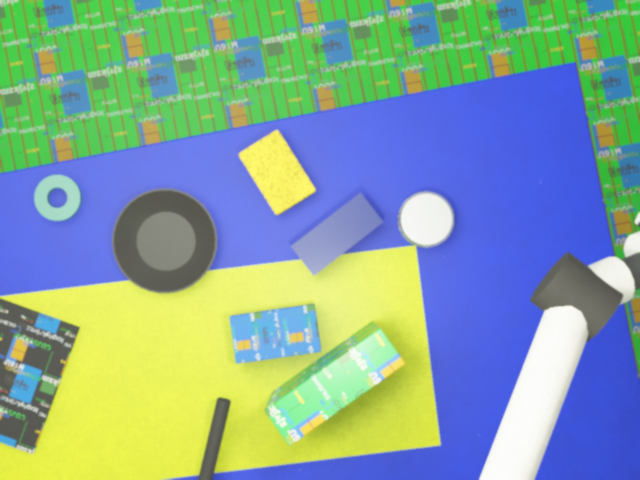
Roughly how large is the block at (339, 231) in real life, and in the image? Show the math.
Real size ≈ 13.3 cm
Endpoints: (302, 261), (371, 207)
Size in the image = √((371 - 302)² + (261 - 207)²) = 88 px
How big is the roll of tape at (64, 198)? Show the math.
Real size ≈ 7.2 cm
Endpoints: (34, 198), (81, 198)
Size in the image = 81 - 34 = 47 px
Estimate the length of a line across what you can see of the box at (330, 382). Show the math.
Real size ≈ 18.8 cm
Endpoints: (273, 423), (389, 341)
Size in the image = √((389 - 273)² + (423 - 341)²) = 142 px
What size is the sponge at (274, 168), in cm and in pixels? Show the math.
Real size ≈ 11.0 cm
Endpoints: (258, 142), (296, 203)
Size in the image = √((296 - 258)² + (203 - 142)²) = 72 px
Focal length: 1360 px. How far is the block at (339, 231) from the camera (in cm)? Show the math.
Distance = focal length × real size / size in the image = 1360 × 13.3 / 88 = 205.5 cm
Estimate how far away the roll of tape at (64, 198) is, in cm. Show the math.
Distance = focal length × real size / size in the image = 1360 × 7.2 / 47 = 208.3 cm
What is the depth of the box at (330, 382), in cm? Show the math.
Distance = focal length × real size / size in the image = 1360 × 18.8 / 142 = 180.1 cm
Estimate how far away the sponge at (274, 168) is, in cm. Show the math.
Distance = focal length × real size / size in the image = 1360 × 11.0 / 72 = 207.8 cm
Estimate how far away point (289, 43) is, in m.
2.972
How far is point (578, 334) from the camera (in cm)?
171.3
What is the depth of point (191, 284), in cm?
208.2
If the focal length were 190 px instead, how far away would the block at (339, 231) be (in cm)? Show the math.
Distance = focal length × real size / size in the image = 190 × 13.3 / 88 = 28.7 cm
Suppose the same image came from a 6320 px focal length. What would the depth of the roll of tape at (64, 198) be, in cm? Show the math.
Distance = focal length × real size / size in the image = 6320 × 7.2 / 47 = 968.2 cm
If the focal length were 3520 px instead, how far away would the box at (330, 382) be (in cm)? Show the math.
Distance = focal length × real size / size in the image = 3520 × 18.8 / 142 = 466.0 cm
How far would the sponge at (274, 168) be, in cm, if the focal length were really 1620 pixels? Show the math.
Distance = focal length × real size / size in the image = 1620 × 11.0 / 72 = 247.5 cm
